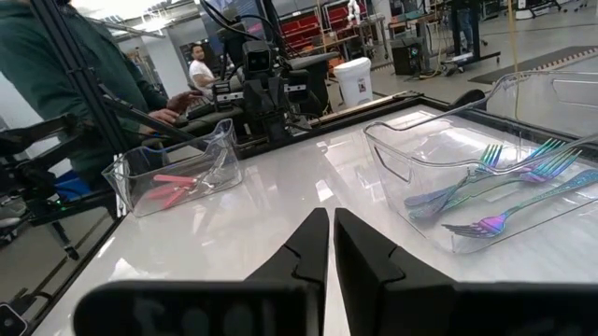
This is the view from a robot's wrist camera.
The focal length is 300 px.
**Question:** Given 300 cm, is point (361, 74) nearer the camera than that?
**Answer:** No.

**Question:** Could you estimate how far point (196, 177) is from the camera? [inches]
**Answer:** 25.3 in.

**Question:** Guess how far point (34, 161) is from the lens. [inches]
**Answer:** 27.9 in.

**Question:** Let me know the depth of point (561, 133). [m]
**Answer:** 0.426 m.

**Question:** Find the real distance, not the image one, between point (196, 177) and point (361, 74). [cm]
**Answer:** 361.0 cm.

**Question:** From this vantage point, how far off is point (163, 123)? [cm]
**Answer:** 69.8 cm.

